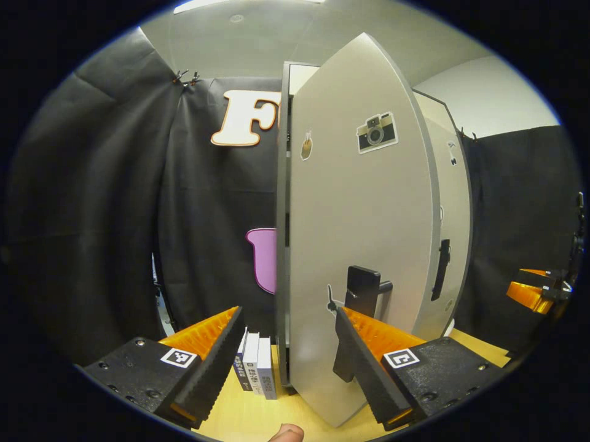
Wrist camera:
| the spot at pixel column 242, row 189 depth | 65 centimeters. |
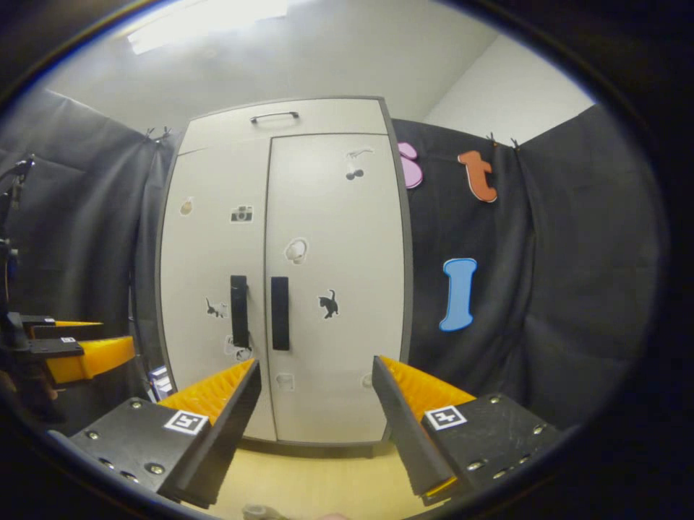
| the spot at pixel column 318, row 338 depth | 40 centimeters. |
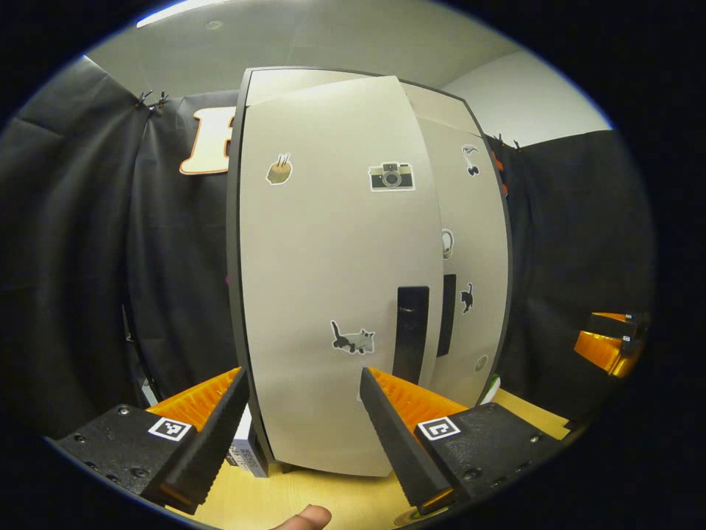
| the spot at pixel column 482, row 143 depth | 40 centimeters. |
